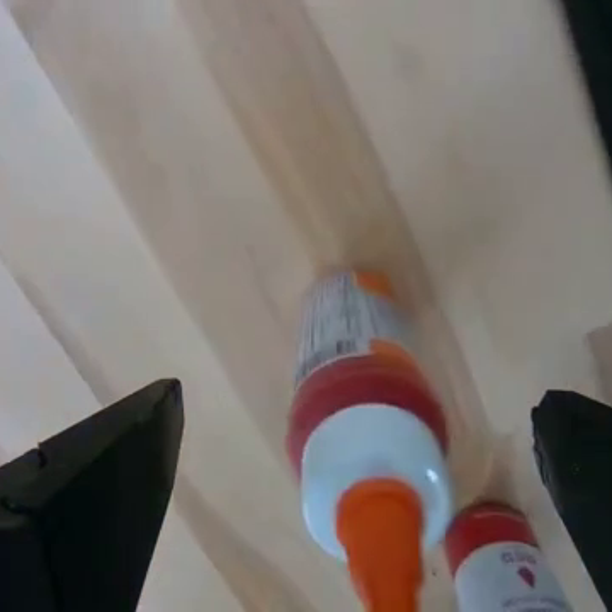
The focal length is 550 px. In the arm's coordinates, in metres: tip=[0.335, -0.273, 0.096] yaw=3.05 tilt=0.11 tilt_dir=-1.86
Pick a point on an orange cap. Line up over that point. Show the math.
Orange cap: pixel (381, 524)
Spot straight below the gripper: (365, 407)
Offset right in the image ≈ 0.000 m
Offset up in the image ≈ -0.012 m
Image right, in the arm's axes = (cos(yaw), sin(yaw)) = (cos(3.05), sin(3.05)) = (-0.996, 0.091)
Image up, in the arm's axes = (-sin(yaw), cos(yaw)) = (-0.091, -0.996)
Move = offset right × image right + offset up × image up = 0.000 × (-0.996, 0.091) + (-0.012) × (-0.091, -0.996) = (0.001, 0.012) m
New position = tip + move = (0.335, -0.273) + (0.001, 0.012) = (0.336, -0.261) m
Distance to move = √(0.001² + 0.012²) = 0.012 m
Already lined up (within 0.02 m)? 0.012 < 0.02, so yes
